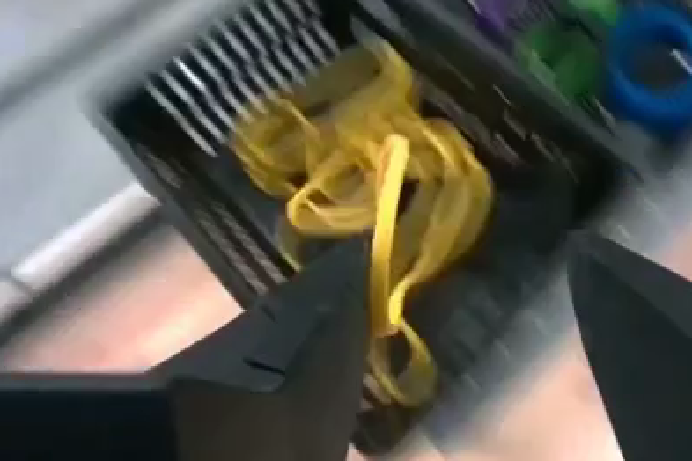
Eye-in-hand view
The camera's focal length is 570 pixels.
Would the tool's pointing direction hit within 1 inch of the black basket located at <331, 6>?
no

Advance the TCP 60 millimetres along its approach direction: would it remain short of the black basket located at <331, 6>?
yes

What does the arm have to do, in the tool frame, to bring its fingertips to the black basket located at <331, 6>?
left: 49 millimetres, up: 32 millimetres, forward: 149 millimetres

